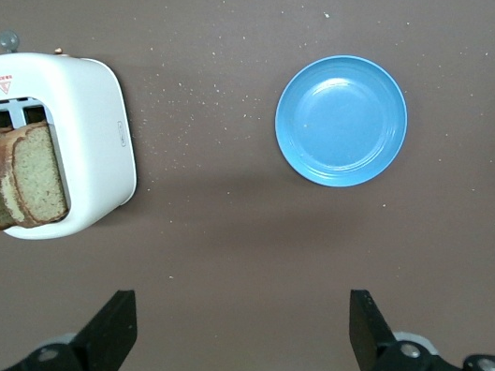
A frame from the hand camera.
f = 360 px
Does the hand have to go higher or lower in its camera image to point at the blue plate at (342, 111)?
A: up
B: down
Answer:
A
how far left right up down to get on the toaster
A: right by 27 centimetres, then down by 12 centimetres
B: left by 27 centimetres, then up by 12 centimetres
C: left by 27 centimetres, then down by 12 centimetres
D: right by 27 centimetres, then up by 12 centimetres
Answer:
B
The blue plate: left or right of the hand?
A: right
B: left
Answer:
A
Forward gap along the gripper's axis between gripper tips and the bread slice at (25, 166)?
A: 13 centimetres
B: 21 centimetres
Answer:
B
How much up or down, in tool terms, separates the jaws' aim from the bread slice at (25, 166)?
A: up by 4 centimetres
B: down by 4 centimetres
Answer:
A
What direction, left or right, puts the gripper in line with the bread slice at (25, 166)?
A: left
B: right
Answer:
A
